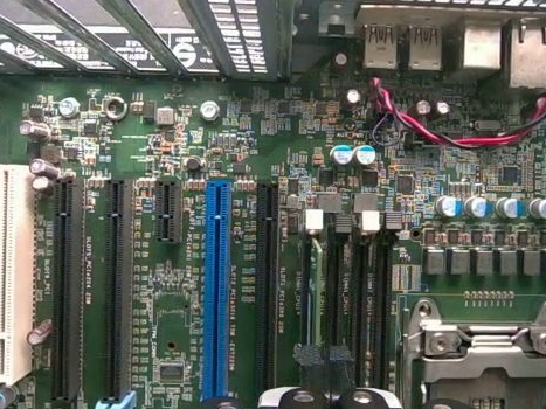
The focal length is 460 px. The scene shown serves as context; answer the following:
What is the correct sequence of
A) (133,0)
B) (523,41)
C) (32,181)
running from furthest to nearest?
1. (32,181)
2. (523,41)
3. (133,0)

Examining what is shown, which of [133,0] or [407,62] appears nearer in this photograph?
[133,0]

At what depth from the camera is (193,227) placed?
0.20 metres

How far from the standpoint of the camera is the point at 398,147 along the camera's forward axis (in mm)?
194

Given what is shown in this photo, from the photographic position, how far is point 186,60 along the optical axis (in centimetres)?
19.2

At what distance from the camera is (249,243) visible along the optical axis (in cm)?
19.7

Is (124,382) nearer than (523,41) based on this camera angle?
No

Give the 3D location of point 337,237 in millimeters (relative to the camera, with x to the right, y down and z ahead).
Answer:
(25, 13, 181)

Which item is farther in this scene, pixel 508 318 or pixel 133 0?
pixel 508 318

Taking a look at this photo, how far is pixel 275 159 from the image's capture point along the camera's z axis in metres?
0.20

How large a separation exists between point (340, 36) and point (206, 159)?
74 millimetres

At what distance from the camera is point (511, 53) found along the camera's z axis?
163 millimetres

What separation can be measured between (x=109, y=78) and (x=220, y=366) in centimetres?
12.8

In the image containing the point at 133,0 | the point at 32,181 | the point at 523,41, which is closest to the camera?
the point at 133,0

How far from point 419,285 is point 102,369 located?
0.458 ft

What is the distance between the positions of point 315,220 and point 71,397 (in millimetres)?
123

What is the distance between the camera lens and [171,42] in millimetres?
190

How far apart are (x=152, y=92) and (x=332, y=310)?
0.12 meters

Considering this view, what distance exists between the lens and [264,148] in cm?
19.6

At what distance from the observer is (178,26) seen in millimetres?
185

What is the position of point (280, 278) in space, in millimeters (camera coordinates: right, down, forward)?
(3, 31, 197)

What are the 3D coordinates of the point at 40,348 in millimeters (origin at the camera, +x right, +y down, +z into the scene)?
(-98, 61, 201)

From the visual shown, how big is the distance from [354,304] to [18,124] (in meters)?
0.16
